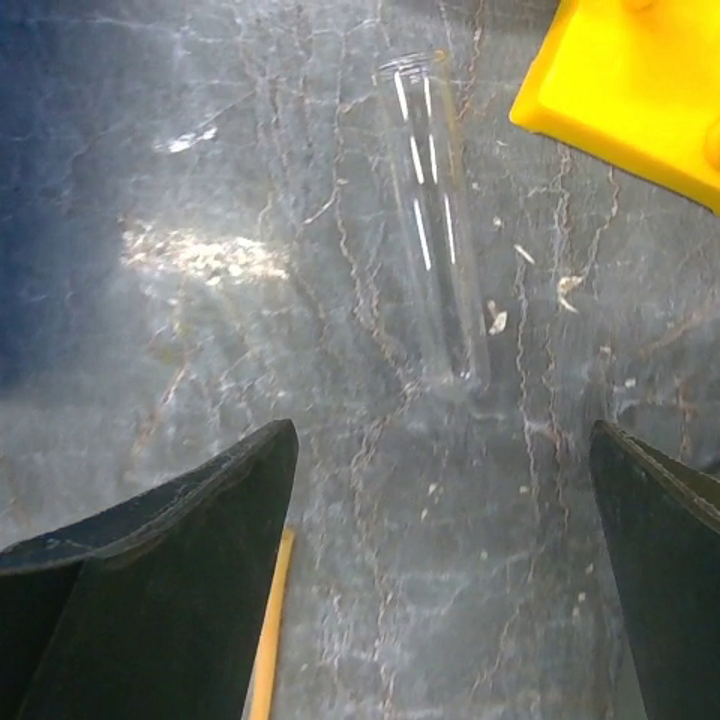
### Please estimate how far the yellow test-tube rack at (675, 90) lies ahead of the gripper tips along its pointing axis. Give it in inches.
Roughly 3.0 inches.

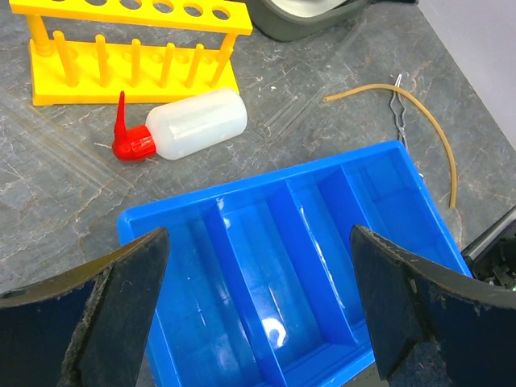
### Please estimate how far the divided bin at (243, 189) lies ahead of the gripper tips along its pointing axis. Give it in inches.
Roughly 4.4 inches.

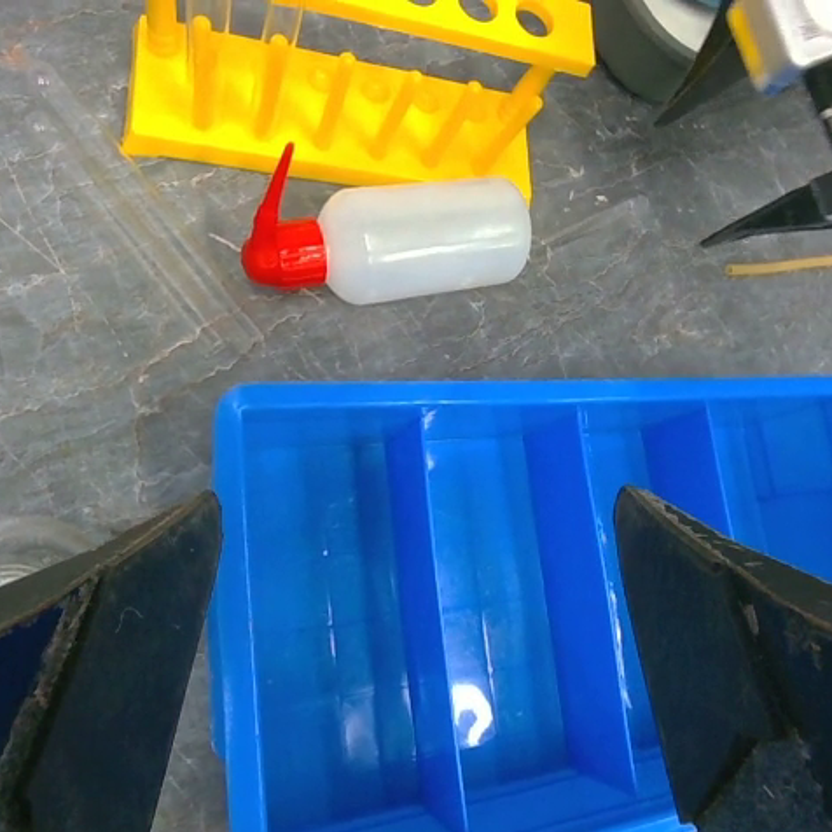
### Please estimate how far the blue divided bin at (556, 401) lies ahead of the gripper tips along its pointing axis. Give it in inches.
Roughly 4.8 inches.

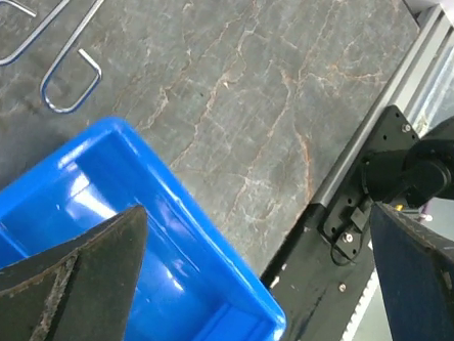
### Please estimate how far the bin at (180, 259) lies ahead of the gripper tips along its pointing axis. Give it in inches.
Roughly 2.8 inches.

